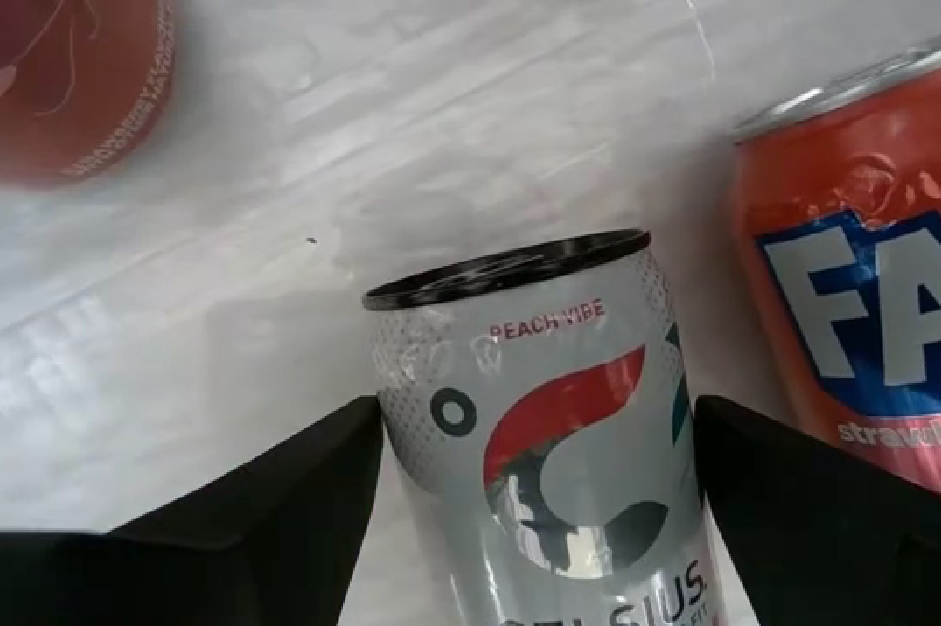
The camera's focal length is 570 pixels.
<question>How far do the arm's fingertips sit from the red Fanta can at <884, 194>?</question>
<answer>Around 2.7 inches</answer>
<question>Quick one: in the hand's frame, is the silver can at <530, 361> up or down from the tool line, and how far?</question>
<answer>Up by 0.9 inches</answer>
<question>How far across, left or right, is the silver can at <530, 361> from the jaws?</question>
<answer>Left by 0.1 inches</answer>
